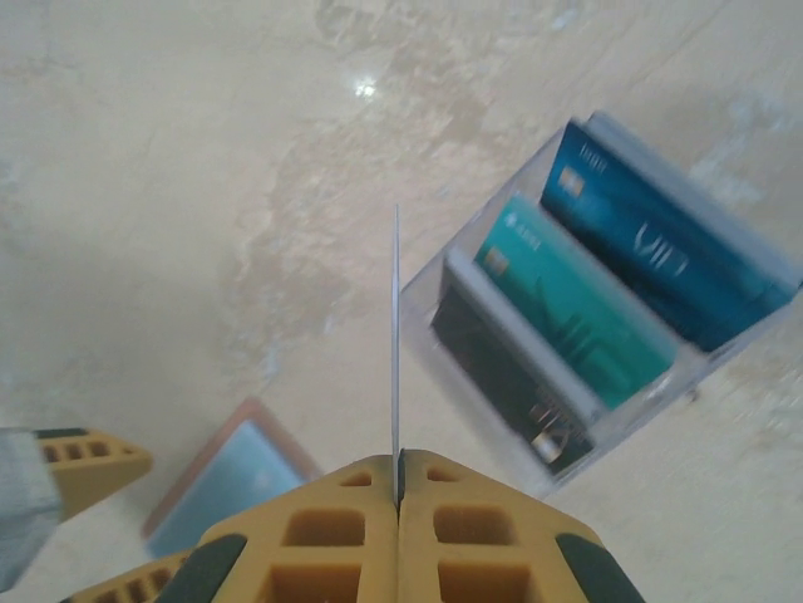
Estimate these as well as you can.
If we want the black card at pixel x=496, y=364 and the dark blue card at pixel x=665, y=245 less likely to touch, which way should the black card at pixel x=496, y=364 be nudged sideways in the picture, left or right?
A. right
B. left
Answer:
B
If you kept only the pixel columns with index below width / 2, would the green card at pixel x=571, y=308 still be visible?
A. yes
B. no
Answer:
B
If the image were mirrored left to right before planning, on which side, left or right, would the green card at pixel x=571, y=308 appear?
A. left
B. right
Answer:
A
Suppose the image is a map with north at the top. Is the black card at pixel x=496, y=364 north of the dark blue card at pixel x=665, y=245?
A. yes
B. no
Answer:
B
In which direction, rightward or leftward from the camera, would a sideways sweep of the dark blue card at pixel x=665, y=245 bring it into contact with the black card at pixel x=496, y=364?
A. rightward
B. leftward
Answer:
B
